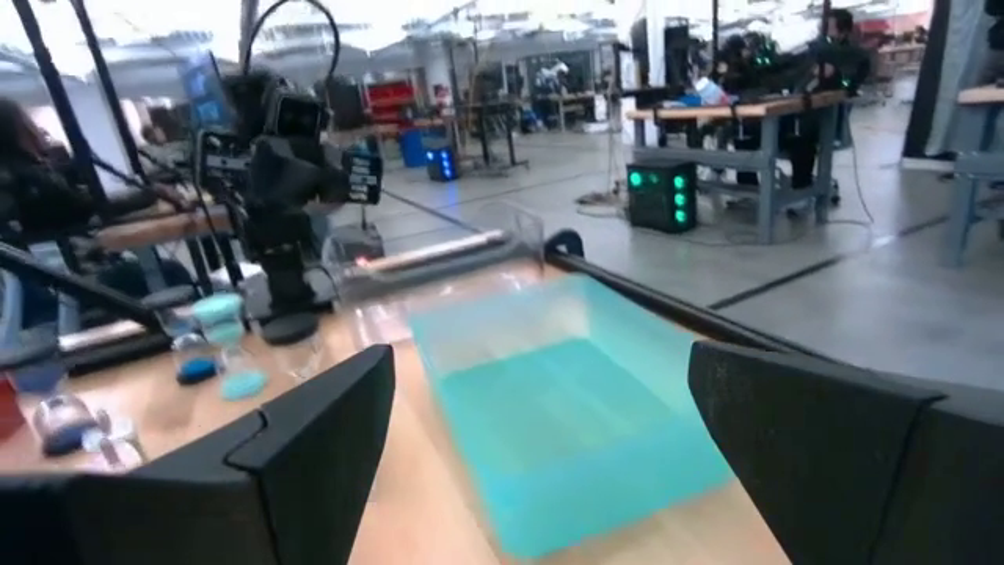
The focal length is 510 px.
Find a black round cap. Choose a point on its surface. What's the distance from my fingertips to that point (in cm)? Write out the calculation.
Where the fingertips would meet: at (551, 368), depth ≈ 10.9 cm
Black round cap: at (287, 330), depth ≈ 63.9 cm
Forward = object depth - fingertip depth = 63.9 - 10.9 = 53.0 cm
Right of the fingertips ≈ -27.9 cm
Down from the fingertips ≈ 4.2 cm
Distance = √(forward² + right² + down²) = √(53.0² + (-27.9)² + 4.2²) = 60.0 cm
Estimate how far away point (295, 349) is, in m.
0.607
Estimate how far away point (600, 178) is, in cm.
513.2
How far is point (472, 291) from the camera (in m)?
0.721
